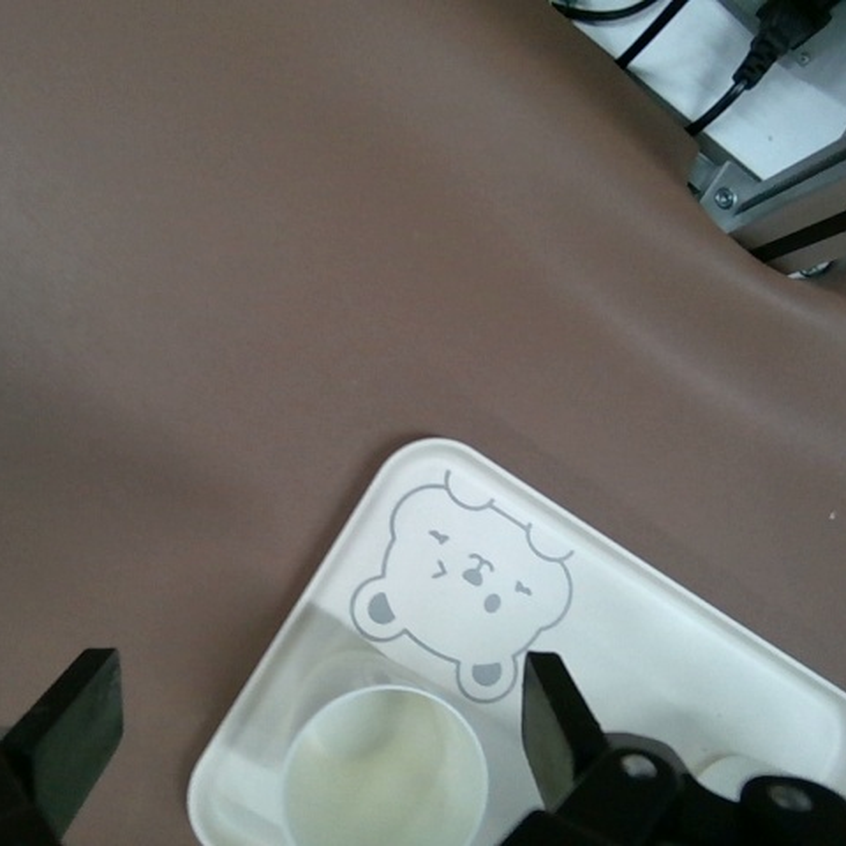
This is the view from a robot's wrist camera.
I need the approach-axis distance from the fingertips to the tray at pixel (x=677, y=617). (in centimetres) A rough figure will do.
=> 18 cm
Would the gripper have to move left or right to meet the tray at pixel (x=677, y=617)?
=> Right
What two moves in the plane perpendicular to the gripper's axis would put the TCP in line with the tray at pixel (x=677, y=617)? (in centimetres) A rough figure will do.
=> Right 17 cm; down 5 cm
